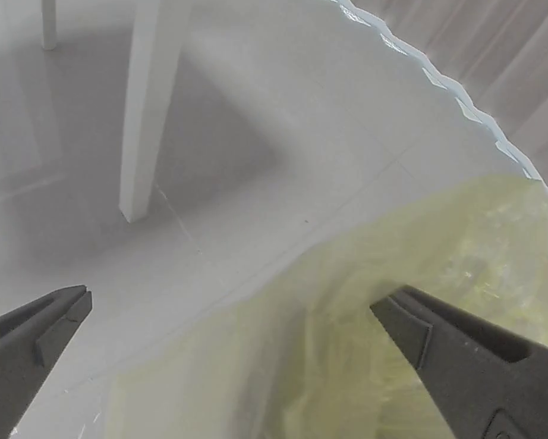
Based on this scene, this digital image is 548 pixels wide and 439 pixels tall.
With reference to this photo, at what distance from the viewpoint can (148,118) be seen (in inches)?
8.28

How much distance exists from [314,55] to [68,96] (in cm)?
62.4

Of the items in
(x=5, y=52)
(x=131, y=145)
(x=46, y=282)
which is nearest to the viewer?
(x=131, y=145)

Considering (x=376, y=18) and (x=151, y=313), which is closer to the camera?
(x=151, y=313)

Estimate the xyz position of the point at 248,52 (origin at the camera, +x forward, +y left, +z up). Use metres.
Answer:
(0.626, 0.051, 0.374)

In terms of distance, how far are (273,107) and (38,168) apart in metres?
0.414

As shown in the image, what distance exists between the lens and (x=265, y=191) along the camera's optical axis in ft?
1.493

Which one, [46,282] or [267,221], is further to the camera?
[267,221]

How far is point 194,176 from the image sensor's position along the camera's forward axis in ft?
1.358

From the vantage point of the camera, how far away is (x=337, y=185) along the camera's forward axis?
1.724 ft

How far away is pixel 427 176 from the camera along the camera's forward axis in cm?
66.6

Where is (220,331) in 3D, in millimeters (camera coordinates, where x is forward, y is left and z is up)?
(339, 56, -125)

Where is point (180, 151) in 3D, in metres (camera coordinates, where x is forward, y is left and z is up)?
(0.423, 0.134, 0.096)

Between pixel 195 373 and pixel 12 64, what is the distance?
535 millimetres

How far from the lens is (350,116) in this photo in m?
0.655

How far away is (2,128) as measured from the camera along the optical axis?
30.6 centimetres

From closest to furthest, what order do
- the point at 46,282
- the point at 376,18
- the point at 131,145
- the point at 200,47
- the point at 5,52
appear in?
the point at 131,145 → the point at 46,282 → the point at 5,52 → the point at 200,47 → the point at 376,18

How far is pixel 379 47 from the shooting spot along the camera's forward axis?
1003mm

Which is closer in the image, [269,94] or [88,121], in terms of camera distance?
[88,121]

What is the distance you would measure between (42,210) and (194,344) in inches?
9.04

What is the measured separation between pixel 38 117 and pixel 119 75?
16.2 cm

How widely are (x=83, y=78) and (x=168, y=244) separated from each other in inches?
12.53

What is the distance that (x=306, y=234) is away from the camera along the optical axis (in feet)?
1.475
